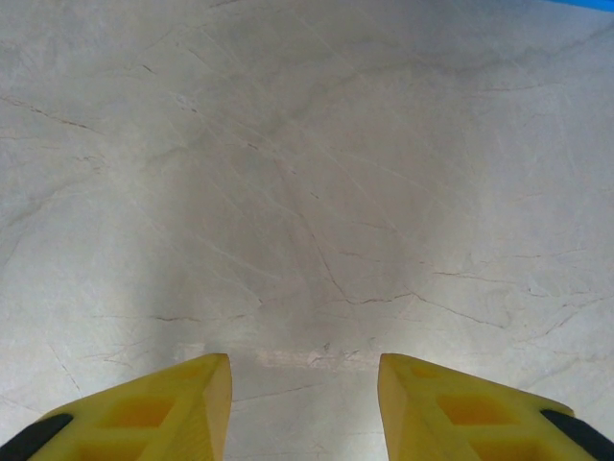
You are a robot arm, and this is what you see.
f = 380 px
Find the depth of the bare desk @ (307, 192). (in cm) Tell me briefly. Relative to the camera, the bare desk @ (307, 192) sits at a depth of 19.1cm.
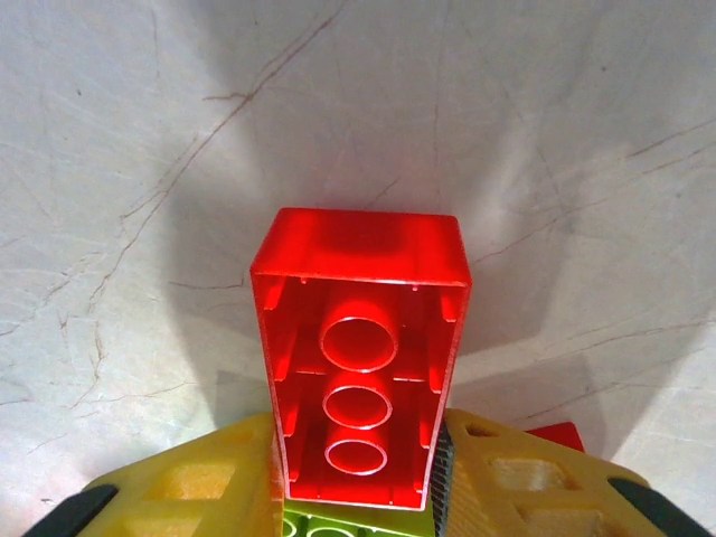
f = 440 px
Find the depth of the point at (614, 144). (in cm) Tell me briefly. Relative to the camera, the point at (614, 144) sits at a depth of 7.2cm.
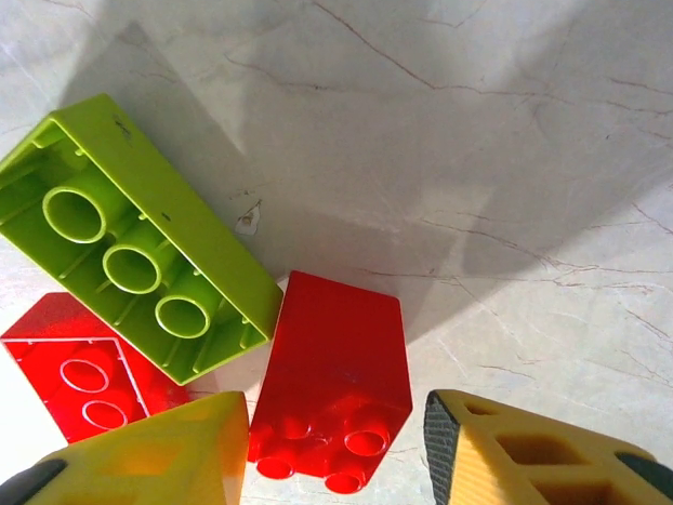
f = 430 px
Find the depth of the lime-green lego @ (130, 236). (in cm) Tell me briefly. Relative to the camera, the lime-green lego @ (130, 236) sits at a depth of 9.1cm.
